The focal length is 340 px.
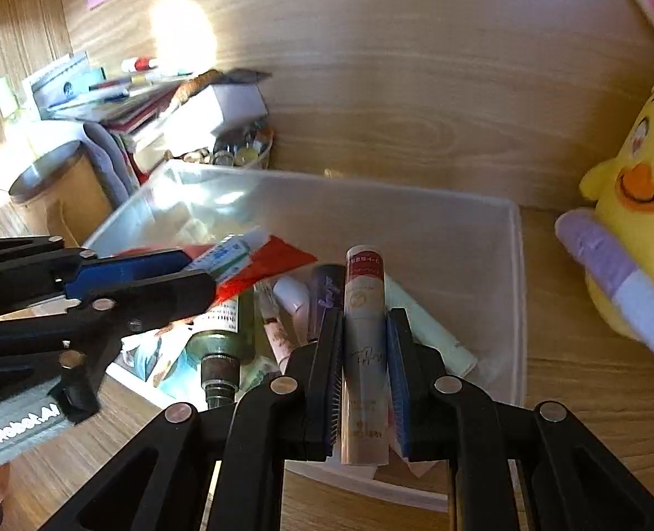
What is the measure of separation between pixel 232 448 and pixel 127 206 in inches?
8.42

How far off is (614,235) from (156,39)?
0.46 metres

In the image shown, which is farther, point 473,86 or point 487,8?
point 473,86

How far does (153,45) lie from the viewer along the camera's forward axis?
29.6 cm

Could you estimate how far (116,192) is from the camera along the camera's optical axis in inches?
11.37

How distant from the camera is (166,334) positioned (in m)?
0.19

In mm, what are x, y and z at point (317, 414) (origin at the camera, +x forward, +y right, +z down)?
(76, -3, 35)

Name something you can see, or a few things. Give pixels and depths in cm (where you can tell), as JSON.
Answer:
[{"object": "clear plastic storage bin", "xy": [518, 290]}, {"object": "dark glass bottle", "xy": [220, 345]}, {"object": "mint-green stick", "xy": [421, 317], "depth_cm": 19.7}, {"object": "red-banded cap", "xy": [365, 265], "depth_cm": 13.1}]

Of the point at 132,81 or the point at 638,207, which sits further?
the point at 132,81

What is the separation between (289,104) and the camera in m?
0.30

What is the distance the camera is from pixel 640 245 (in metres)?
0.12

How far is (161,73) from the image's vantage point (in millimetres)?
298

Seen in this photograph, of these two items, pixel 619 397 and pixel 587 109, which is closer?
pixel 619 397

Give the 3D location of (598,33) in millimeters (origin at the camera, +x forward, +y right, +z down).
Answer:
(142, 193, -164)

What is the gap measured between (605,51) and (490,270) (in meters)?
0.19

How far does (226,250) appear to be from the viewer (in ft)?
0.48

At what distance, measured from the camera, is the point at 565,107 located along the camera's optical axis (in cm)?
19.7

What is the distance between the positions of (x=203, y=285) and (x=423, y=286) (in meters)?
0.15
